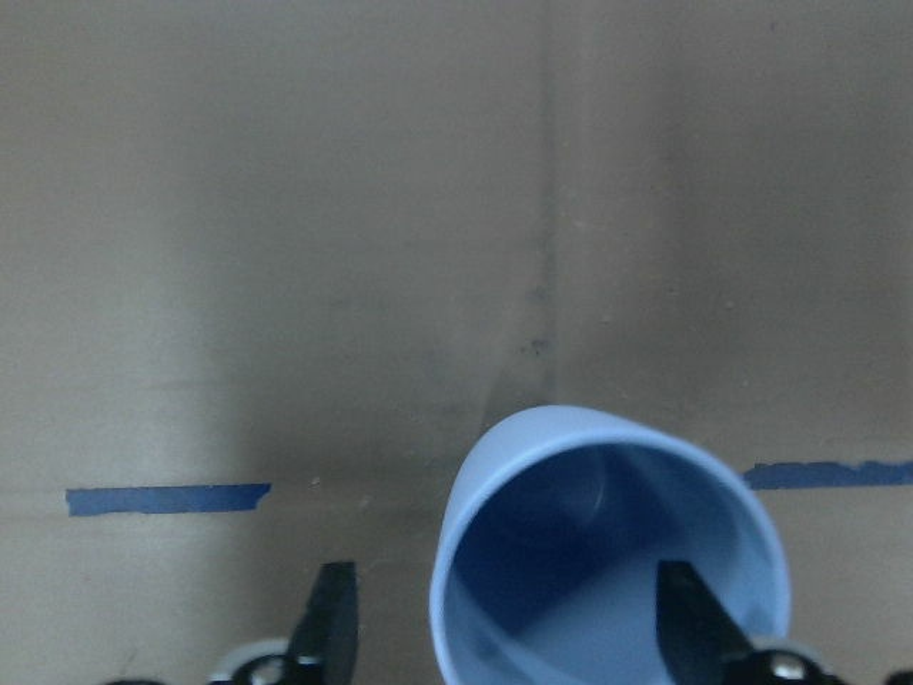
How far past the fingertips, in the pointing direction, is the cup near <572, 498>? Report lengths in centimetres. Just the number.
8.1
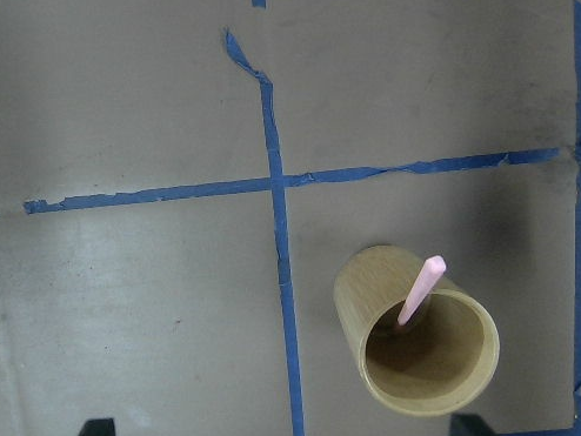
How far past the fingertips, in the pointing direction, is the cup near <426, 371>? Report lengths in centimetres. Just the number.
20.8
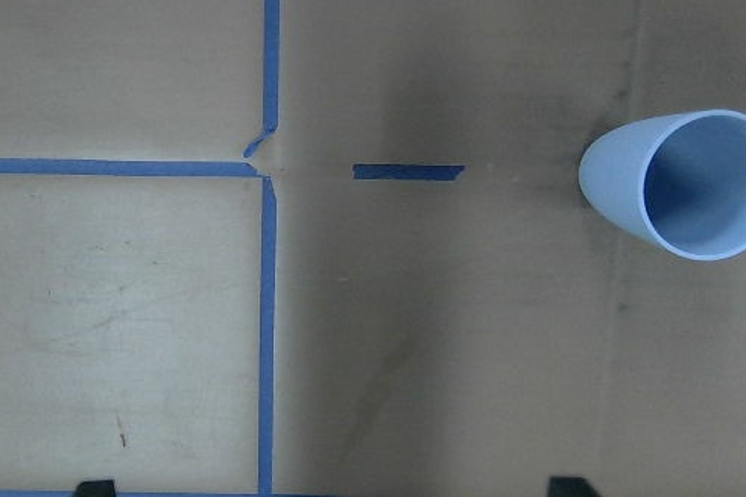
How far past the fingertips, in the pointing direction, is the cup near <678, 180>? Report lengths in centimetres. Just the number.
29.8
